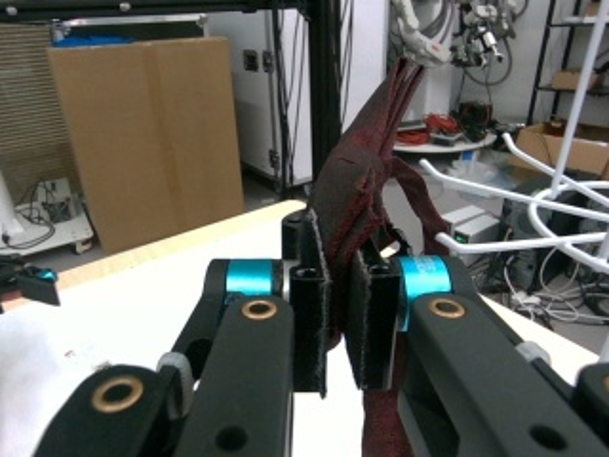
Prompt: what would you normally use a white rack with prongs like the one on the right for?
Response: it's normally used for hanging or holding things up.

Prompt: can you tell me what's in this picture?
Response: a black robot gripper is pinching a dark red piece of fabric over a white table, with a white wire rack on the right and a cluttered lab with a big cardboard panel behind.

Prompt: When you look at this picture and think about how far things are from the camera, which would you say is nearer, the spot at (235, 290) or the spot at (269, 132)?
Response: The spot at (235, 290).

Prompt: between the spot at (221, 46) and the cloth at pixel (366, 191) which is further from camera
Response: The spot at (221, 46).

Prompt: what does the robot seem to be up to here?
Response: handling a piece of fabric, maybe to hang it

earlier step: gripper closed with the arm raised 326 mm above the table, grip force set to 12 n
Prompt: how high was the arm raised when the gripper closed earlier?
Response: it was raised 326 mm above the table.

Prompt: How far from the camera would you say the spot at (141, 322) is (metres)?
Response: 0.45 m.

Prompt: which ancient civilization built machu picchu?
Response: the inca

